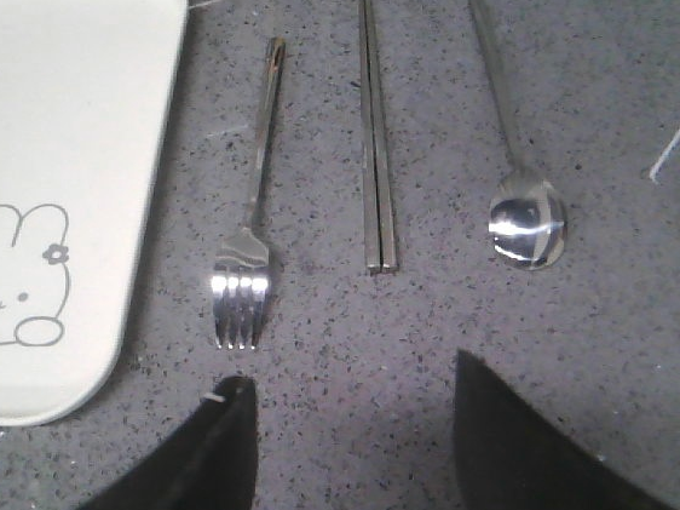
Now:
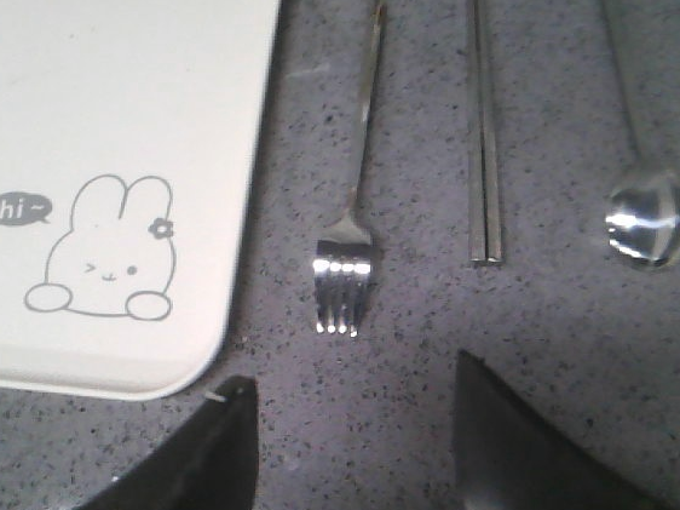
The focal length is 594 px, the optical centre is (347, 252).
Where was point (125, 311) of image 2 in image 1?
[13, 339]
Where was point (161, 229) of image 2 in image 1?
[56, 255]
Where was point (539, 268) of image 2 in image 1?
[431, 273]
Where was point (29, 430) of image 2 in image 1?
out of view
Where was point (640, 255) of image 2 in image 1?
[522, 257]
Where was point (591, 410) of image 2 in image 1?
hidden
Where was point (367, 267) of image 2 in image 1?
[266, 279]
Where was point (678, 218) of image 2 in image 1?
[553, 224]
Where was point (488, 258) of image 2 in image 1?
[383, 265]
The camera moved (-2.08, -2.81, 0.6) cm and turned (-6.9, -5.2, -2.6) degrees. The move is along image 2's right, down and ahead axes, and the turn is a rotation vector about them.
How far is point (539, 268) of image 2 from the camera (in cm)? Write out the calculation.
Match in image 1: (431, 273)
Lens distortion: small
Corrected for the turn = (431, 273) rotated by (6.9, 5.2, 2.6) degrees = (488, 206)
Parallax in y = 206 - 268 = -62 px
Pixels from centre = 206 - 252 = -46 px
Depth = (focal length * move down - pixels from centre * move ahead) / parallax = (594 * (-2.81) - (-46) * 0.6) / (-62) = (-1669.14 - (-27.6)) / (-62) = -1641.54 / (-62) = 26.5 cm
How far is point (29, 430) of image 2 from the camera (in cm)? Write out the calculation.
Match in image 1: out of view, so can't triangulate
Depth by eye: about 25.2 cm
